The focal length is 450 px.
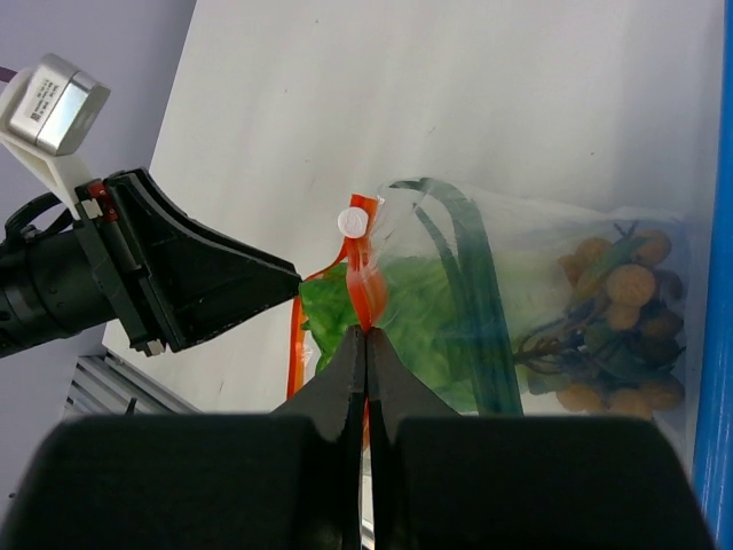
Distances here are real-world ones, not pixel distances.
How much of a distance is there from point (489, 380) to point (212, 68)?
62.2 cm

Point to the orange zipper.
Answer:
[362, 282]

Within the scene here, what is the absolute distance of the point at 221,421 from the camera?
0.035 meters

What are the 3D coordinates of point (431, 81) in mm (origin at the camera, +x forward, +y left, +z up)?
(462, -62, 205)

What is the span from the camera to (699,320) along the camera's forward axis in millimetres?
323

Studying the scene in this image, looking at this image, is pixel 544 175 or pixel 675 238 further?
pixel 544 175

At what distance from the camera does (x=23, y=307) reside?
229 mm

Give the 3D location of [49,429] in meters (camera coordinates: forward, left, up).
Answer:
(0.737, 0.534, -0.248)

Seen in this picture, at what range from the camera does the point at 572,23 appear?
0.396m

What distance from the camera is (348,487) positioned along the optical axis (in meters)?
0.056

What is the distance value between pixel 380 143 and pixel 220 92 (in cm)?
29.5

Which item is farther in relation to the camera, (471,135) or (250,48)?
(250,48)

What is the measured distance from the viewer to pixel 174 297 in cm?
25.0

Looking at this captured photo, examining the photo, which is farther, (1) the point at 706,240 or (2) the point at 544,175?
(2) the point at 544,175

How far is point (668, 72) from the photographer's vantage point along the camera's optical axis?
353 mm

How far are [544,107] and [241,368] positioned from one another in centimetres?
43.8

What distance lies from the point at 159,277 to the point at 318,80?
38.8 cm

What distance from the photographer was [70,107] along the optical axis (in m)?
0.209
